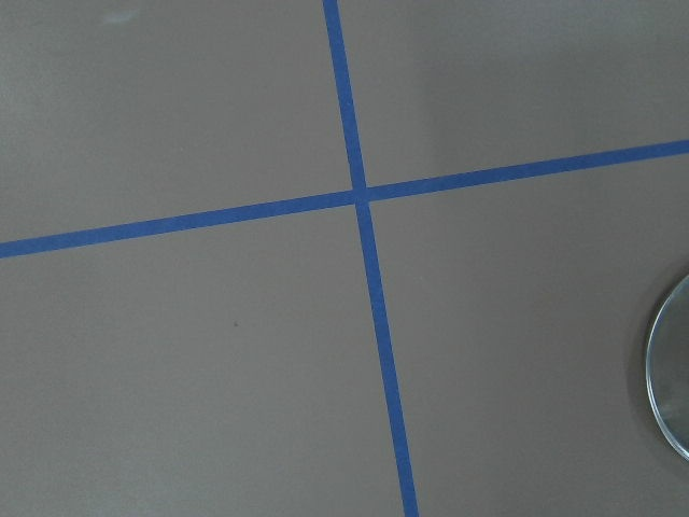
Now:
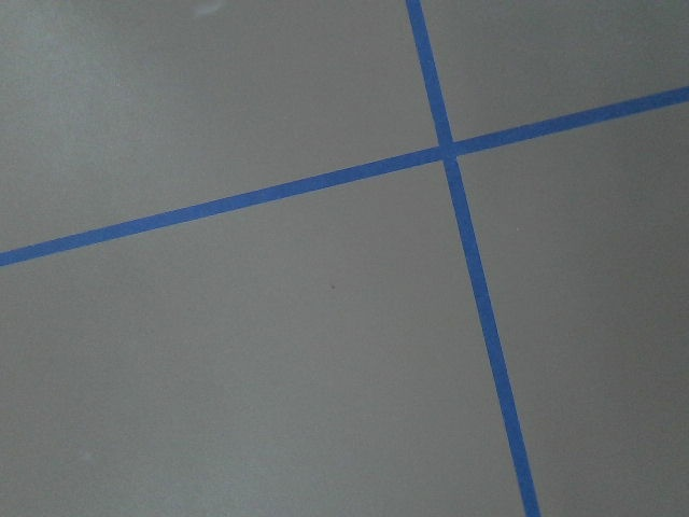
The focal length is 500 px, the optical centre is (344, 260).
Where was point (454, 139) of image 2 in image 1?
[368, 184]
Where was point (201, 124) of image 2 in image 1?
[102, 142]
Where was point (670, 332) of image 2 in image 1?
[551, 381]
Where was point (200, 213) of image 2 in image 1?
[96, 238]
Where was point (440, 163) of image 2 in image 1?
[353, 206]
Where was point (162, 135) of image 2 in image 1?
[56, 149]
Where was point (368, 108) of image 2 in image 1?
[284, 144]
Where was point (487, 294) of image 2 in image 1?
[389, 339]
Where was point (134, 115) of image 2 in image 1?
[24, 125]
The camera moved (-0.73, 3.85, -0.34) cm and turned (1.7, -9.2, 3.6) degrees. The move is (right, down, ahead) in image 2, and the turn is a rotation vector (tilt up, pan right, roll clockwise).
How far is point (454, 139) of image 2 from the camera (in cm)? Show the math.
Same point in image 1: (368, 184)
Lens distortion: small
With the camera's turn undone = (368, 184) rotated by (-1.7, 9.2, -3.6) degrees = (445, 194)
Shift in y = 194 - 139 = 55 px
Pixels from centre = 194 - 260 = -66 px
Depth = (focal length · move down - pixels from centre · move ahead) / shift = (500 · 3.85 - (-66) · (-0.34)) / 55 = (1925 - 22.44) / 55 = 1902.56 / 55 = 34.6 cm
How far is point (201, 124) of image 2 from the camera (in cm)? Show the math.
Same point in image 1: (102, 142)
Lens distortion: small
With the camera's turn undone = (102, 142) rotated by (-1.7, 9.2, -3.6) degrees = (190, 176)
Shift in y = 176 - 124 = 52 px
Pixels from centre = 176 - 260 = -84 px
Depth = (focal length · move down - pixels from centre · move ahead) / shift = (500 · 3.85 - (-84) · (-0.34)) / 52 = (1925 - 28.56) / 52 = 1896.44 / 52 = 36.5 cm
